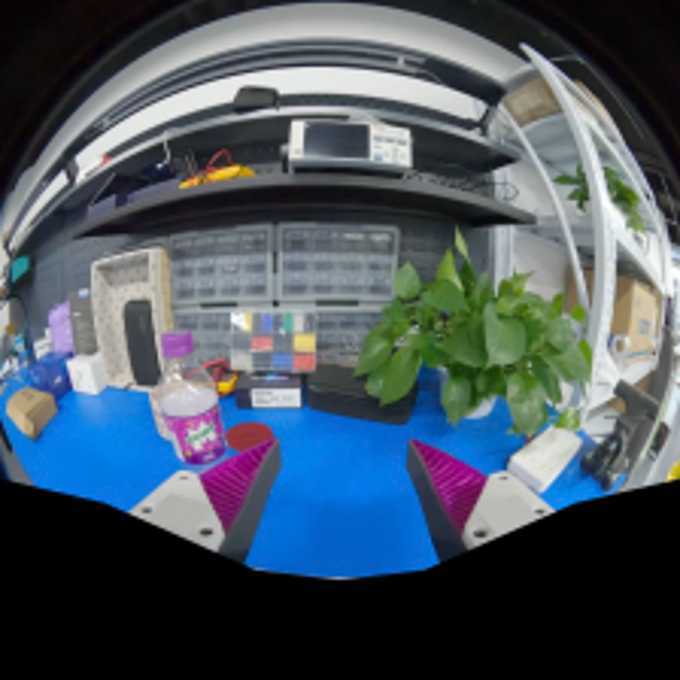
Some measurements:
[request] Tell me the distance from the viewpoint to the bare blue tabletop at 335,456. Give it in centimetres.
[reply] 39.3 cm
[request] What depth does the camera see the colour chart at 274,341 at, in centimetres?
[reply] 56.3 cm
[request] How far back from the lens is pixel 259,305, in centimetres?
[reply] 59.2 cm
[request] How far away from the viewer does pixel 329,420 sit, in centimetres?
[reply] 49.4 cm
